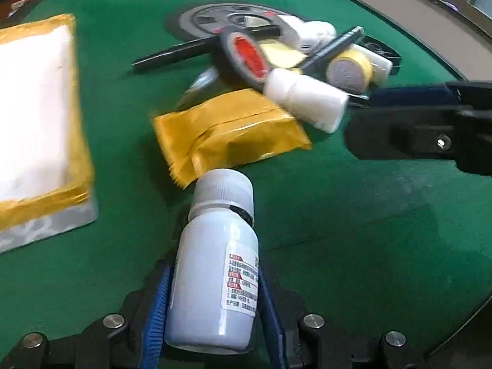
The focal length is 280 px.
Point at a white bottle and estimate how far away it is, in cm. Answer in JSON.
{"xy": [212, 308], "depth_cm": 8.9}
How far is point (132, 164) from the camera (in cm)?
18.0
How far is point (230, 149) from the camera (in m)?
0.152
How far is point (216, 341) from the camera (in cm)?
8.5
